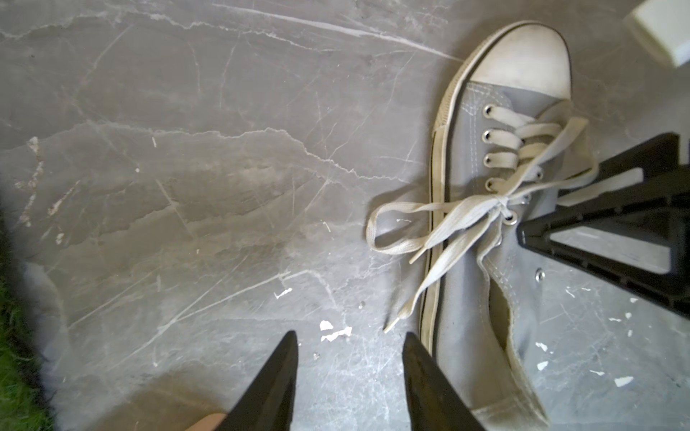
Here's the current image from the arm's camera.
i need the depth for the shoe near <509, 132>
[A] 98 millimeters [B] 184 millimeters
B
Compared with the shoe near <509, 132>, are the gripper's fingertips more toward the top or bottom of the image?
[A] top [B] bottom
B
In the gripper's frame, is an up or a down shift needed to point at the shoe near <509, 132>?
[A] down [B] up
B
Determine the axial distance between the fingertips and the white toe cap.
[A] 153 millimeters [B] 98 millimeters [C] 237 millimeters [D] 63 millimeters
A
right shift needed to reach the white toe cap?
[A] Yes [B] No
A
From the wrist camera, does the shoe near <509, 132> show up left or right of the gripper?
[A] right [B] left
A
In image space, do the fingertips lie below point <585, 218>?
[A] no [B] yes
B
